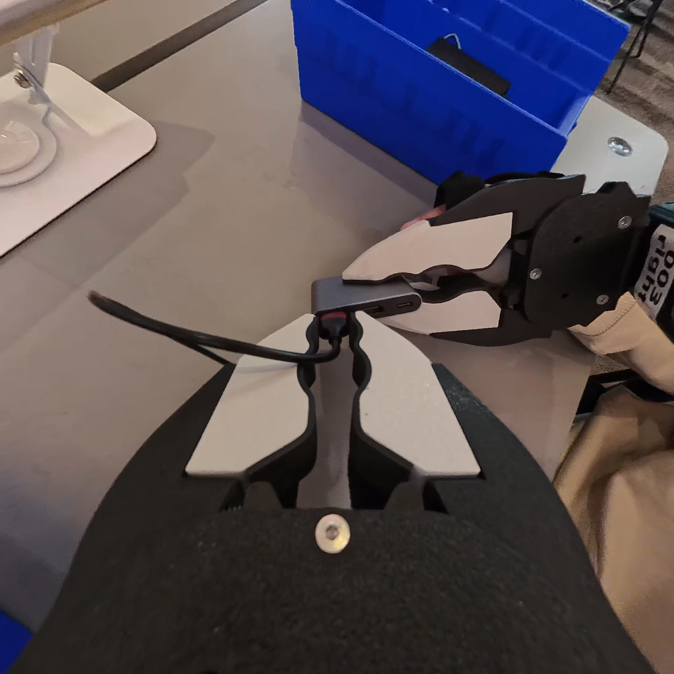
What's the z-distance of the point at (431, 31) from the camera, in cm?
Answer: 36.6 cm.
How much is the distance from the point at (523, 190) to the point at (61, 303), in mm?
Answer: 333 mm.
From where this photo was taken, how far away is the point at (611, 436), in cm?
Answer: 33.5 cm.
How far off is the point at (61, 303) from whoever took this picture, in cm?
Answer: 23.2 cm.
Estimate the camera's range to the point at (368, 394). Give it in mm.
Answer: 82 mm.
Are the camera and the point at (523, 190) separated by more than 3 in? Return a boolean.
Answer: True
